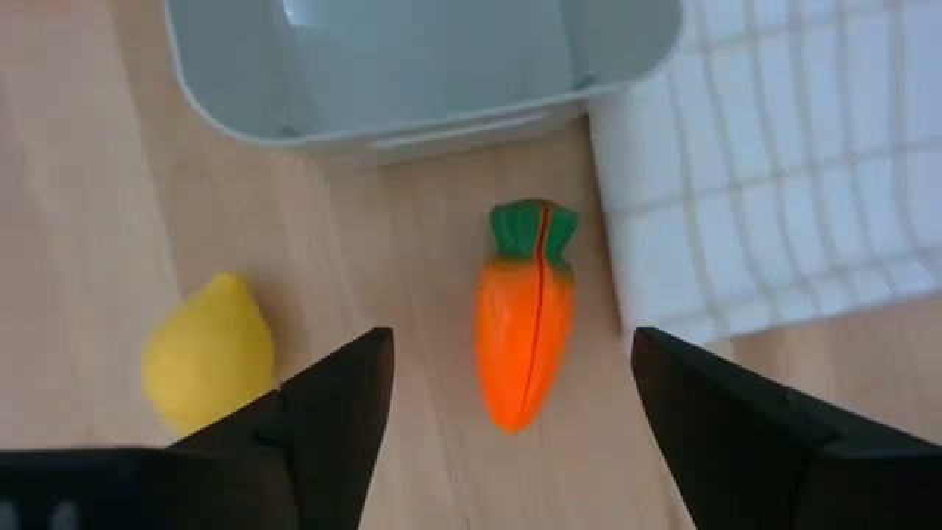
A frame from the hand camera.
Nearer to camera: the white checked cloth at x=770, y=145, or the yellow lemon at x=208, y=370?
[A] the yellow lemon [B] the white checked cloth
A

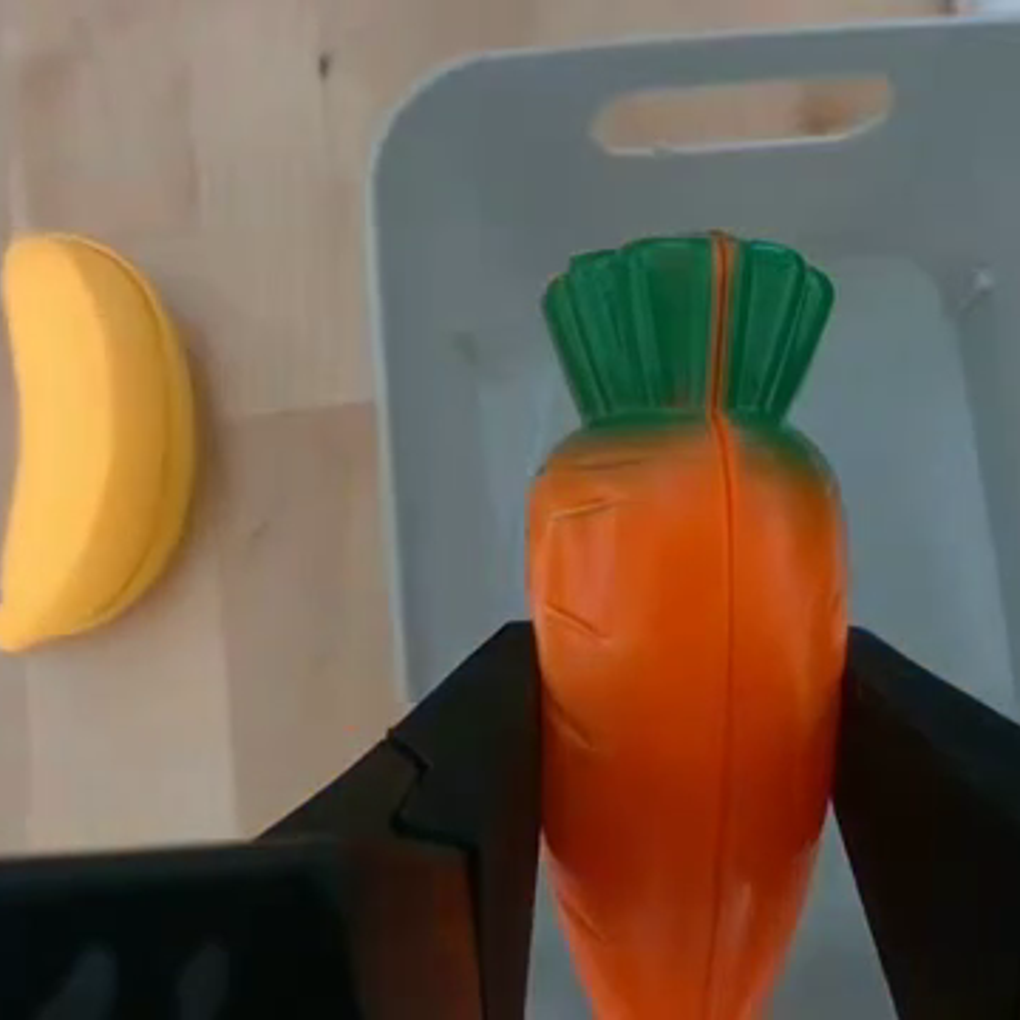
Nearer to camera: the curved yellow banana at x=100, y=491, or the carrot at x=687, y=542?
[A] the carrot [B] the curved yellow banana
A

